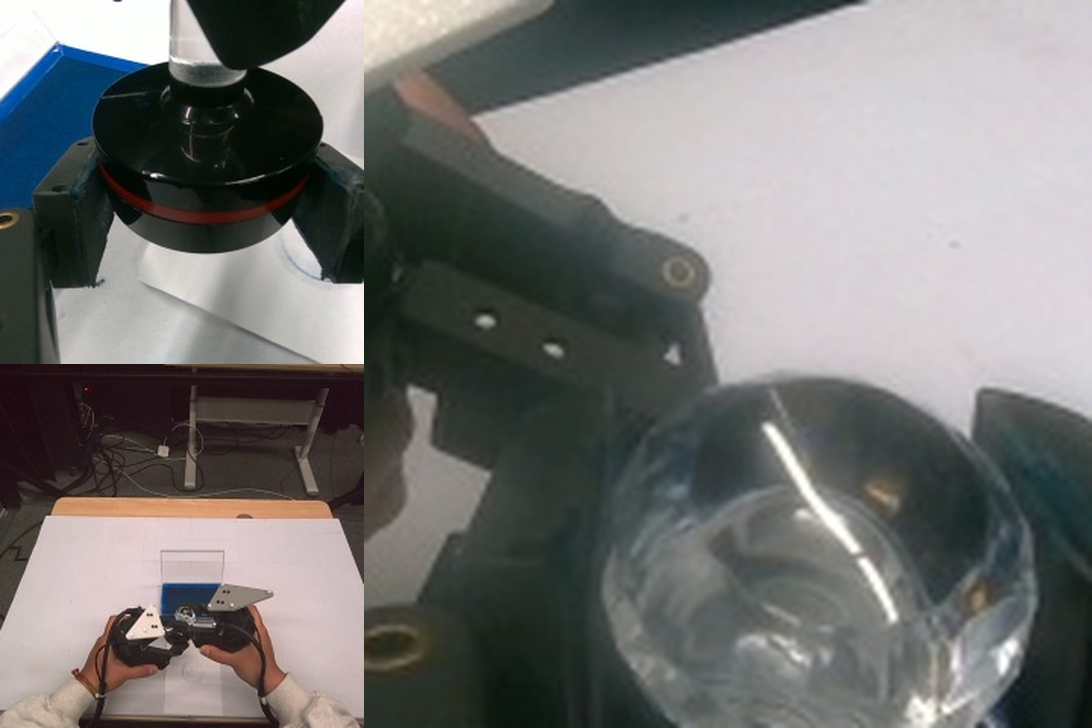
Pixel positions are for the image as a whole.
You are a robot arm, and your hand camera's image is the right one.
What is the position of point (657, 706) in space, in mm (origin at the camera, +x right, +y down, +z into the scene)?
(-6, 29, 86)

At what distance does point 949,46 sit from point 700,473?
42.7cm

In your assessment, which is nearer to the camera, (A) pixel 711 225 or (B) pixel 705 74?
(A) pixel 711 225

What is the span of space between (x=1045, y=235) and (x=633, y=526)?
0.986ft

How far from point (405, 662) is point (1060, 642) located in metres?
0.05

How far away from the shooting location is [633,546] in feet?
0.28

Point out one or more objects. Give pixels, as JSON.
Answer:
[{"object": "clear faceted crystal ball", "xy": [812, 580]}]

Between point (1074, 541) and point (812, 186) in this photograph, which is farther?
point (812, 186)

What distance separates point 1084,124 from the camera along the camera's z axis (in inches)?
16.26

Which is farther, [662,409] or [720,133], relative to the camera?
[720,133]

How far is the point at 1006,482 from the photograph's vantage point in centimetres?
9.0

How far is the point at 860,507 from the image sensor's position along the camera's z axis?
0.09 meters

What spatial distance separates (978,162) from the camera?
1.298ft

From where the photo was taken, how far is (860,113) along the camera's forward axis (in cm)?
43.3

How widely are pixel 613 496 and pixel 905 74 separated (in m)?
0.40

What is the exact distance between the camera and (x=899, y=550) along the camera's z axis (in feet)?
0.27

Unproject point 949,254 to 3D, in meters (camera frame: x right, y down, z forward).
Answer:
(0.072, -0.035, 0.351)

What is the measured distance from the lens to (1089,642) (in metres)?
0.08
